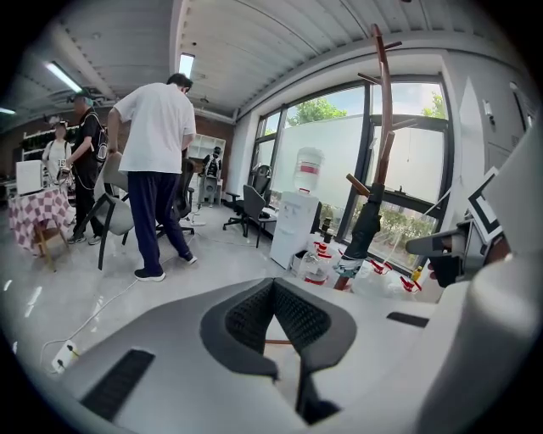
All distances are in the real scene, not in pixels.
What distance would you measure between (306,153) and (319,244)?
863 mm

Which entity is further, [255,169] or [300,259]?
[255,169]

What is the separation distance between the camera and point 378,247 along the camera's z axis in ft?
3.831

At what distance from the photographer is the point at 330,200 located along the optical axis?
1.623 metres

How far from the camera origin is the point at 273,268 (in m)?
1.403

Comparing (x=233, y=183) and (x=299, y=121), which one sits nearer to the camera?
(x=299, y=121)

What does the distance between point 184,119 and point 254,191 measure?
40.03 inches

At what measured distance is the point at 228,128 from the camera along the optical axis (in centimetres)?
332.2

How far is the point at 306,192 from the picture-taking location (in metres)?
1.269

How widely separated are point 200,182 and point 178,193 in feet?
6.533

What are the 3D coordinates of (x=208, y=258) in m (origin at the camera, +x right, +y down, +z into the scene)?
(-0.707, 0.453, 1.311)

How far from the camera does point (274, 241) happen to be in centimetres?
149.9

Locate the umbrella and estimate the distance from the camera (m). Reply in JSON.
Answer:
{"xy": [366, 228], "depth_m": 0.273}

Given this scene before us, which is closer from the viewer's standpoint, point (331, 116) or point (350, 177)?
point (350, 177)

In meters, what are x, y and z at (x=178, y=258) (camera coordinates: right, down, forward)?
(-0.989, 0.441, 1.155)

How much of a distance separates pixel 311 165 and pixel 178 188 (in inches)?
55.48

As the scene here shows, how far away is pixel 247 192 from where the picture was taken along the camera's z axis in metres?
1.632

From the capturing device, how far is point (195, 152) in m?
2.988
